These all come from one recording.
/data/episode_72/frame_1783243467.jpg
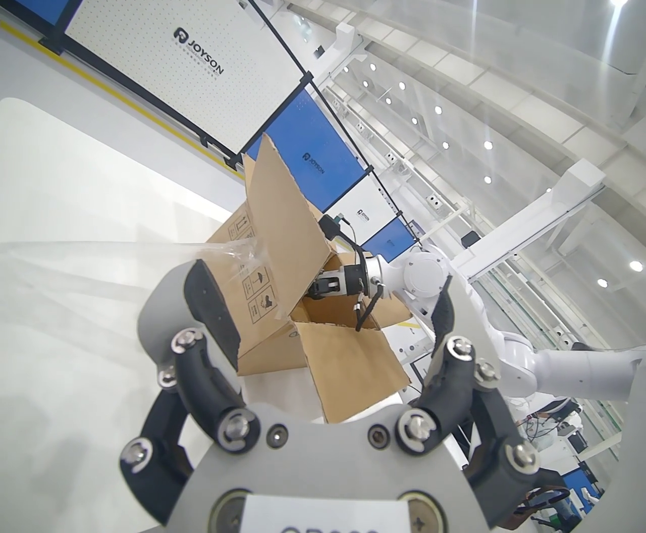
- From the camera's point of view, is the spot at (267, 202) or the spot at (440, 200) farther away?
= spot at (440, 200)
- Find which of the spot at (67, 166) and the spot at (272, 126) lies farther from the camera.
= spot at (272, 126)
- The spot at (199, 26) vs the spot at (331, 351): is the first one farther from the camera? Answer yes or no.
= Yes.
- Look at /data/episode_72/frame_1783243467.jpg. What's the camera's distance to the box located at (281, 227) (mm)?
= 332
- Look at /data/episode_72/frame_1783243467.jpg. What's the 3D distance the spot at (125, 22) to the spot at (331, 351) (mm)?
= 2537
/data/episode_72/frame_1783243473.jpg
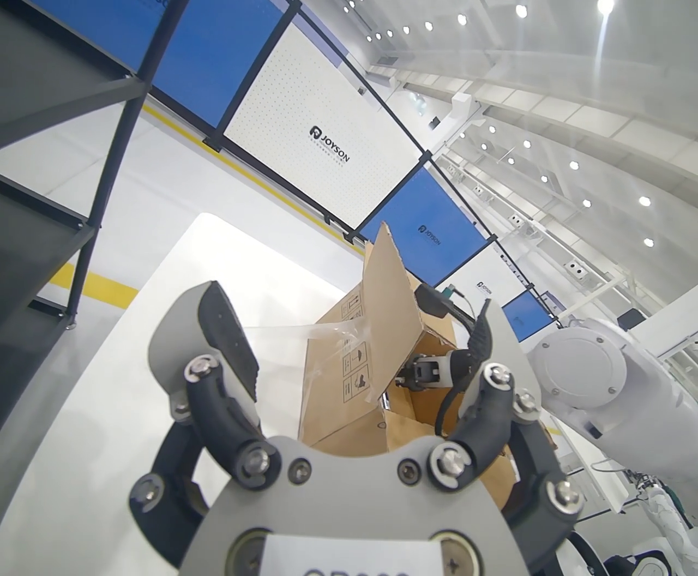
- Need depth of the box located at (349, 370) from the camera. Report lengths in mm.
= 352
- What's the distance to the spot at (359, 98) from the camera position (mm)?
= 2043
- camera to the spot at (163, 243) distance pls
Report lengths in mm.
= 1203
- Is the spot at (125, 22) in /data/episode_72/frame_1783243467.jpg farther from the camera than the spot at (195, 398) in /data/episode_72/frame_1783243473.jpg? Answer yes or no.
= Yes.
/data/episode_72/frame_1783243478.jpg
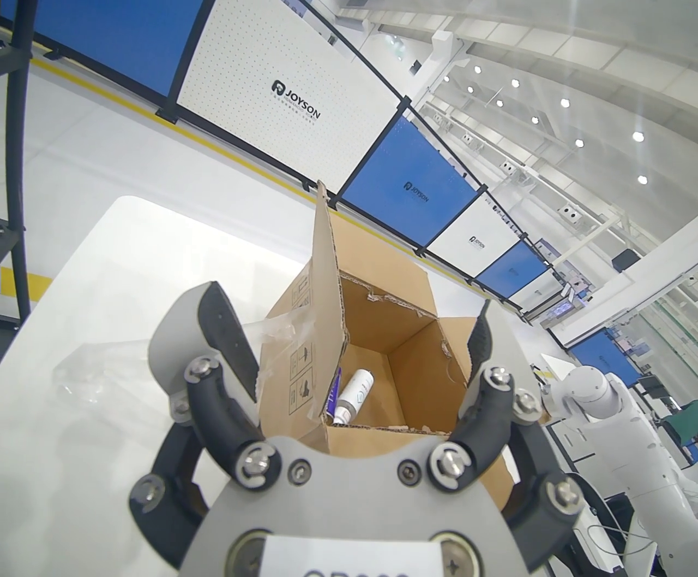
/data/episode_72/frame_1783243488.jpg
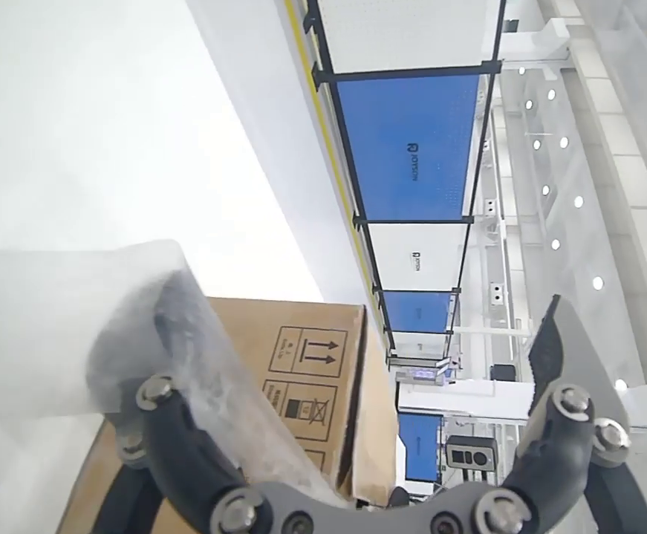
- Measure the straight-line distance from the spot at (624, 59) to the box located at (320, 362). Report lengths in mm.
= 8753
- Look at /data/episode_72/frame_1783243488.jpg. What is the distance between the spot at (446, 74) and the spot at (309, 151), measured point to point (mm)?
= 981
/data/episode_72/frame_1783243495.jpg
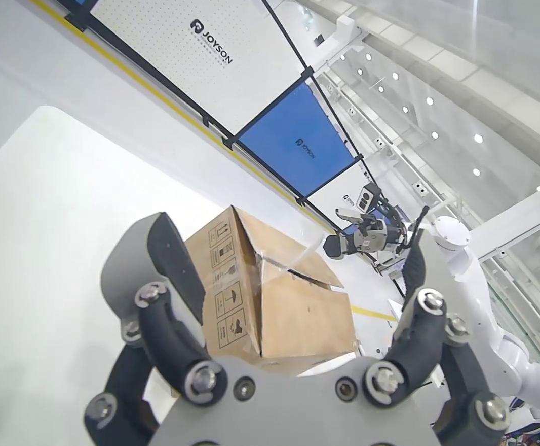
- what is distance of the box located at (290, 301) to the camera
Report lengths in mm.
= 370
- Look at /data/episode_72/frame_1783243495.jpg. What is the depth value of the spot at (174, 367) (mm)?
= 66
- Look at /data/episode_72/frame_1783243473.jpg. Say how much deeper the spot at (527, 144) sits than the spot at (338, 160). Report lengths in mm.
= 4635
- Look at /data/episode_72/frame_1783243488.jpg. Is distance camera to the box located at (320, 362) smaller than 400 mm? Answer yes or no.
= Yes.
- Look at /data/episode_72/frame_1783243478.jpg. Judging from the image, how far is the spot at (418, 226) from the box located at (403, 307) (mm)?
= 2938
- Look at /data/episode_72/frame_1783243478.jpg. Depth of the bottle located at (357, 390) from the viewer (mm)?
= 425
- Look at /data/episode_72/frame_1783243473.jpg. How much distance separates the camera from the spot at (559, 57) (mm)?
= 4990
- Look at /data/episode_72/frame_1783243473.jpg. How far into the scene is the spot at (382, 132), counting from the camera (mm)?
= 2226
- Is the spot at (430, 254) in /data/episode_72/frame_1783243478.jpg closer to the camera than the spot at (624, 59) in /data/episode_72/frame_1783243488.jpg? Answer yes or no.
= Yes.
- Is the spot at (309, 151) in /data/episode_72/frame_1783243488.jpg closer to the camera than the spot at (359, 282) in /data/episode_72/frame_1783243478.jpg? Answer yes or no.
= No.
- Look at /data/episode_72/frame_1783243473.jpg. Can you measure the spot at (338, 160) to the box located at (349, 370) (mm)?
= 2375
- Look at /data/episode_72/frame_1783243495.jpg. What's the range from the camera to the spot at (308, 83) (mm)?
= 2396
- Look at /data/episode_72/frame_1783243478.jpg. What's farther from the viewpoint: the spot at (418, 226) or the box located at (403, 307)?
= spot at (418, 226)
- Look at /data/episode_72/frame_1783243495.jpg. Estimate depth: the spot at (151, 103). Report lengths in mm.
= 1975
